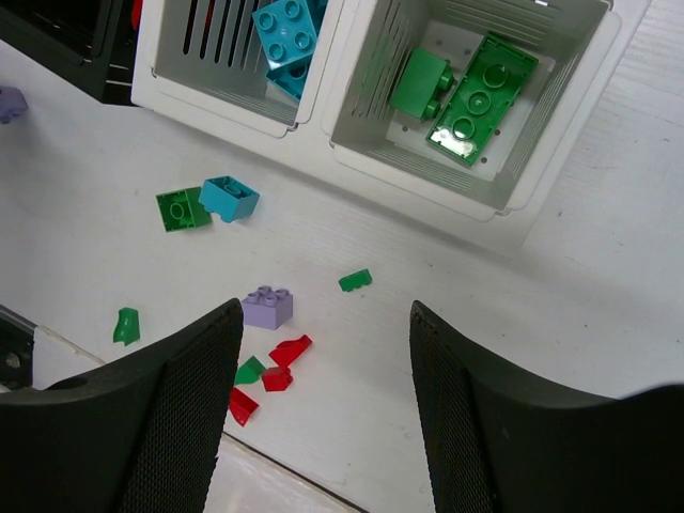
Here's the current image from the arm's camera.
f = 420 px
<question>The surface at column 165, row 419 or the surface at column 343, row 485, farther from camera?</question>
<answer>The farther one is the surface at column 343, row 485.</answer>
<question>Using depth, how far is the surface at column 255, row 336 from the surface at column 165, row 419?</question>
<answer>It's about 296 mm.</answer>
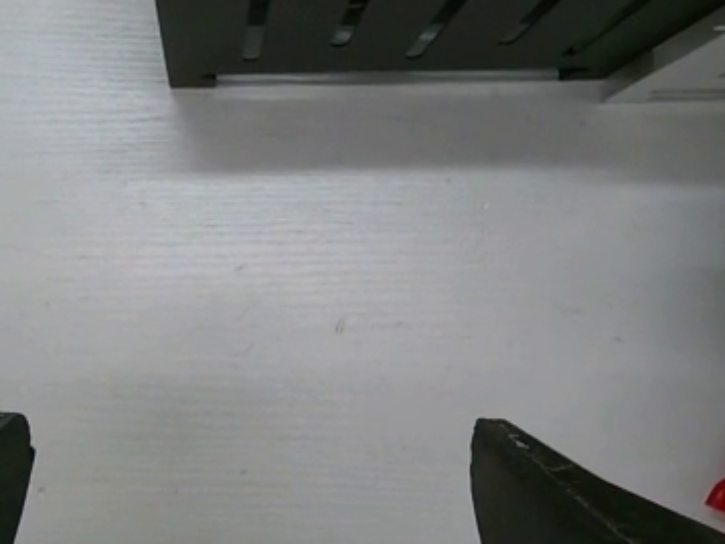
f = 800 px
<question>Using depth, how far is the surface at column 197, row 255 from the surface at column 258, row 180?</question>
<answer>It's about 41 mm.</answer>
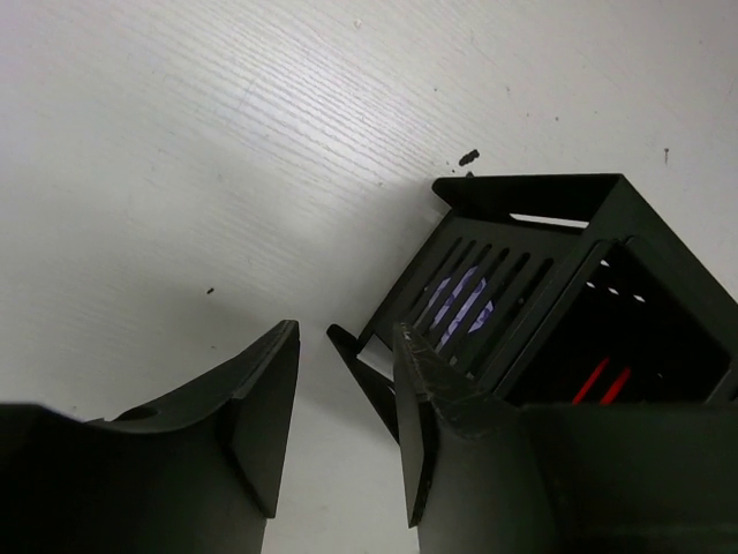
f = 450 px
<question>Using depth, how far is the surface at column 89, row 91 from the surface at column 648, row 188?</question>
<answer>It's about 327 mm.</answer>
